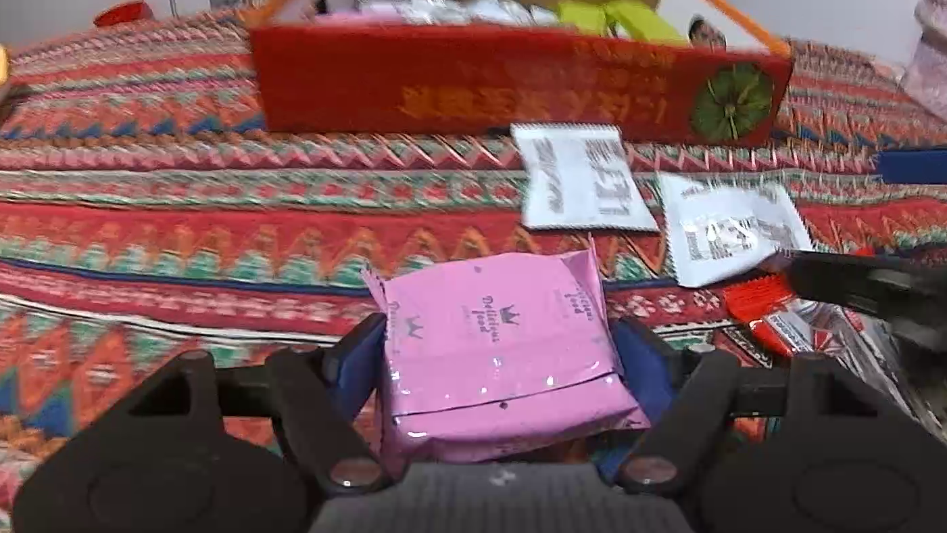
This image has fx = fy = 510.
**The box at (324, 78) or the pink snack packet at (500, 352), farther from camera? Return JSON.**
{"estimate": "box"}

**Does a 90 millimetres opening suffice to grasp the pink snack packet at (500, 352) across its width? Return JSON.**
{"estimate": true}

